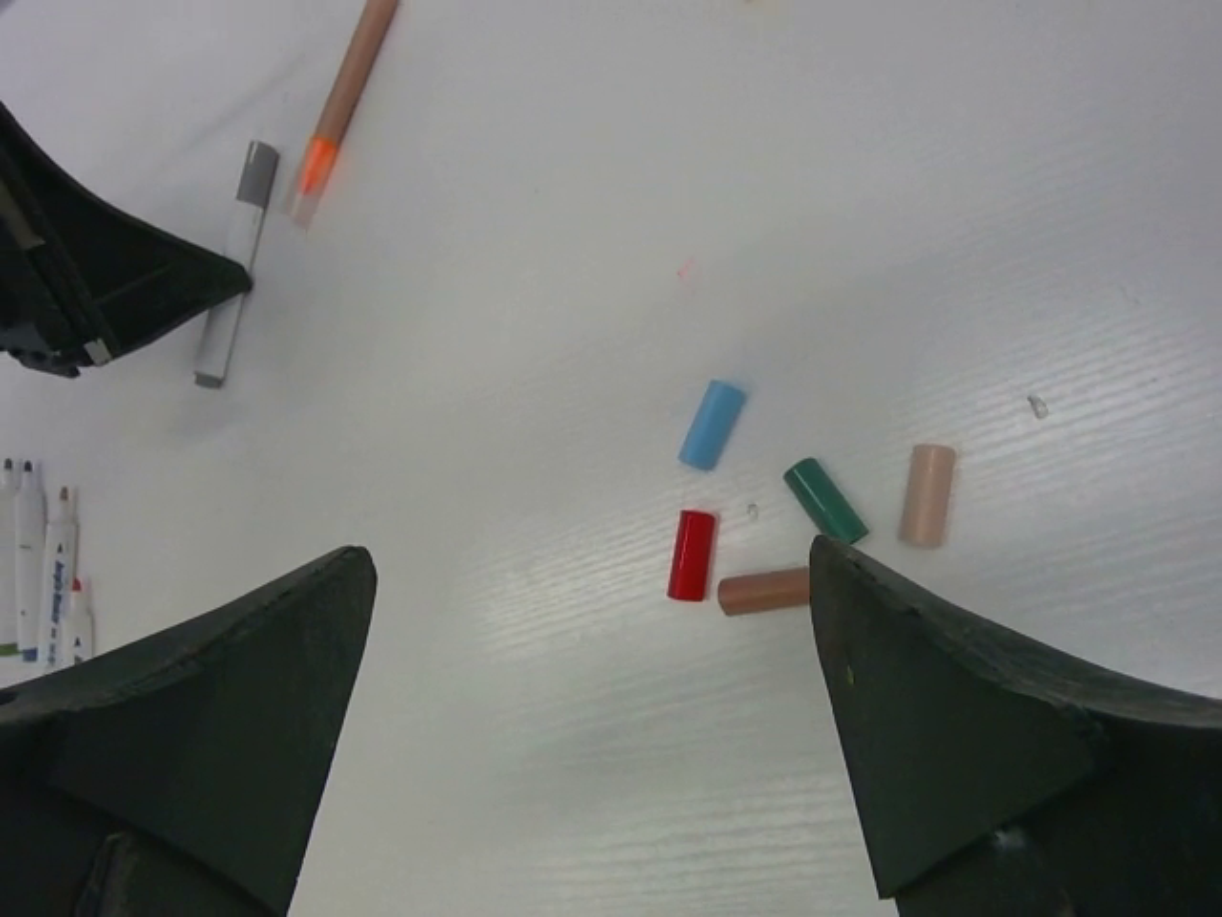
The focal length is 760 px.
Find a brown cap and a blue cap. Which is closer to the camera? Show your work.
Brown cap: at (930, 476), depth ≈ 22.6 cm
Blue cap: at (722, 402), depth ≈ 25.6 cm
Depths: 22.6 < 25.6
Closer: brown cap
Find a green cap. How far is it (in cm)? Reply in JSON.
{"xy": [821, 497], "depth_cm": 23.9}
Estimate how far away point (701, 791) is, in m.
0.252
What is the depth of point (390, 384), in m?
0.326
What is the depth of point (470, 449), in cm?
30.5
